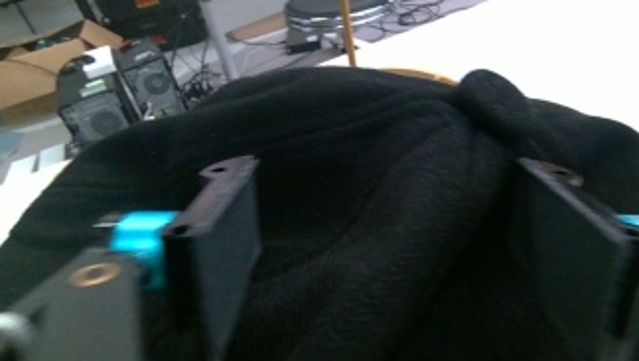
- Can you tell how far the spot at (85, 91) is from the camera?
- About 50.5 inches
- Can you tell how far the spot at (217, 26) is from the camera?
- About 65.3 inches
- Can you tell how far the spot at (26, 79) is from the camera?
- About 78.9 inches
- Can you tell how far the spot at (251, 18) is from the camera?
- About 69.1 inches
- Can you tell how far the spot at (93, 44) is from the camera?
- About 82.2 inches
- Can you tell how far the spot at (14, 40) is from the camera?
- About 88.1 inches
